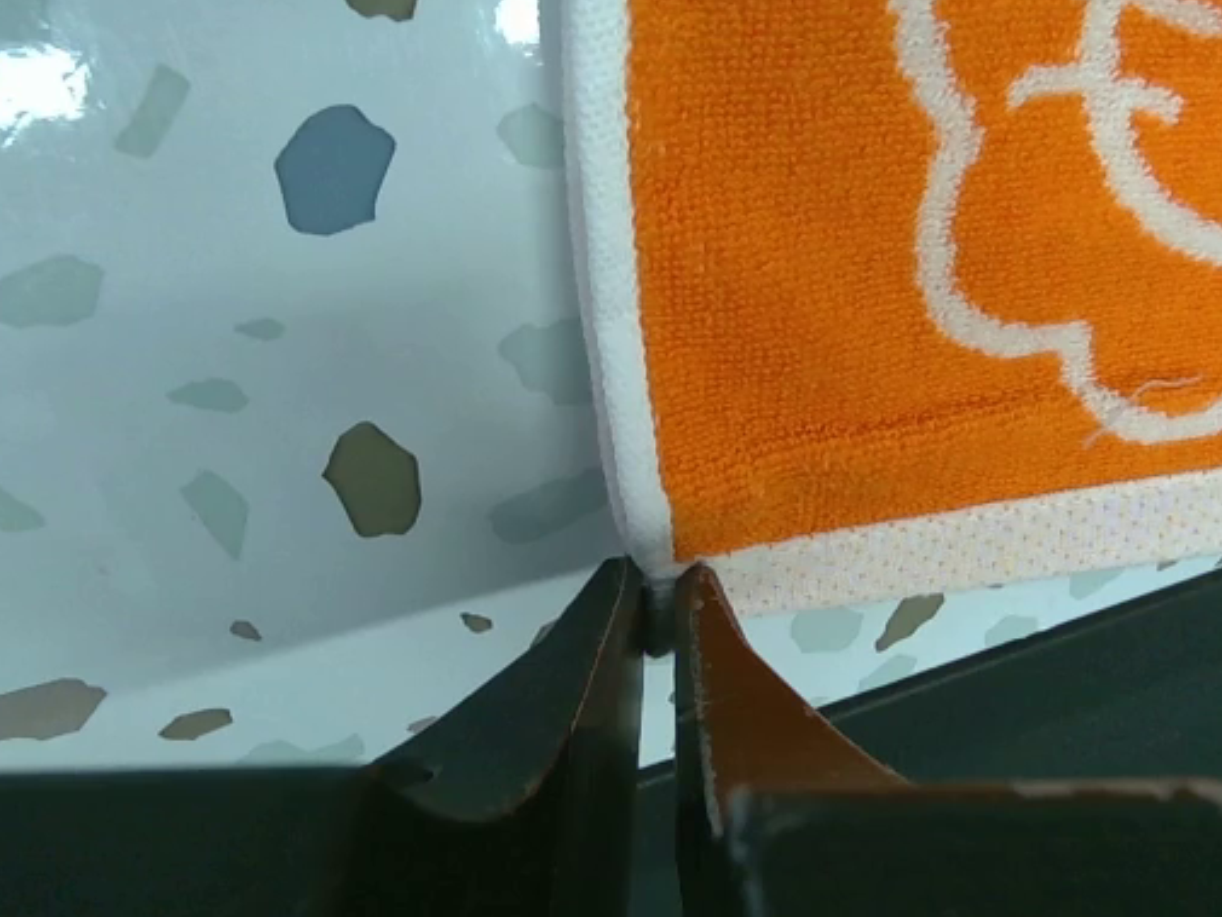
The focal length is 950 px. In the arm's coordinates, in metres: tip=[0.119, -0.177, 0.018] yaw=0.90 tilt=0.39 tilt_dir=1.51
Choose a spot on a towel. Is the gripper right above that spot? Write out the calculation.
Towel: pixel (1019, 172)
Where the gripper would land: (640, 538)
Gap right in the picture ≈ 0.055 m
Gap up in the picture ≈ 0.059 m
Picture right, in the arm's axes = (cos(yaw), sin(yaw)) = (cos(0.90), sin(0.90)) = (0.622, 0.783)
Picture up, in the arm's axes = (-sin(yaw), cos(yaw)) = (-0.783, 0.622)
Move = gap right × picture right + gap up × picture up = 0.055 × (0.622, 0.783) + 0.059 × (-0.783, 0.622) = (-0.012, 0.080) m
Goal = tip + move = (0.119, -0.177) + (-0.012, 0.080) = (0.107, -0.097) m
Length of the move = √((-0.012)² + 0.080²) = 0.081 m
Lined up (within 0.02 m)? 0.081 ≥ 0.02, so no
